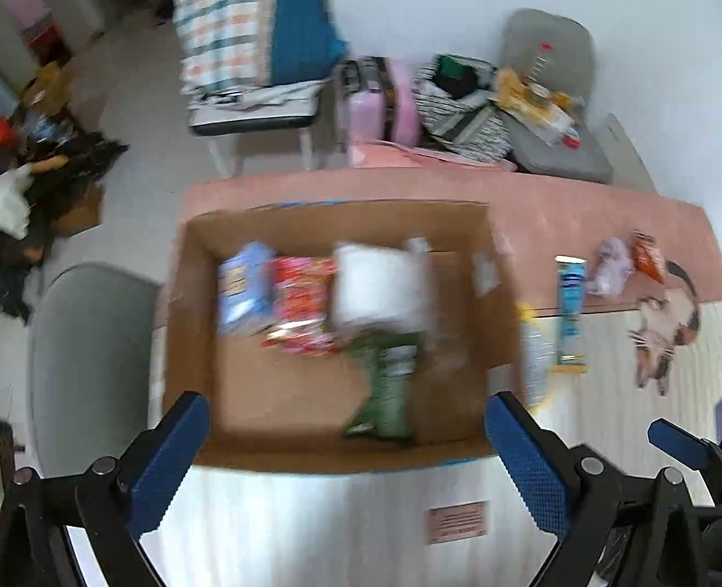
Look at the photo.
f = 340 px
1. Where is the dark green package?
In the cardboard box
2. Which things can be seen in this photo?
A cardboard box holding several packages, some small packets on a table, chairs, cloths, a plastic bottle and dark gripper fingers with blue pads.
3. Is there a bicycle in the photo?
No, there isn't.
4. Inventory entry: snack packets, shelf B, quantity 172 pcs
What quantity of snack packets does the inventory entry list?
The entry lists 172 pcs.
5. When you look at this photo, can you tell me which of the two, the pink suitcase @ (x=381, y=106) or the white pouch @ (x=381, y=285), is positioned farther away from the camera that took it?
The pink suitcase.
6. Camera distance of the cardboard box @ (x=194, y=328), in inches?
13.7 inches.
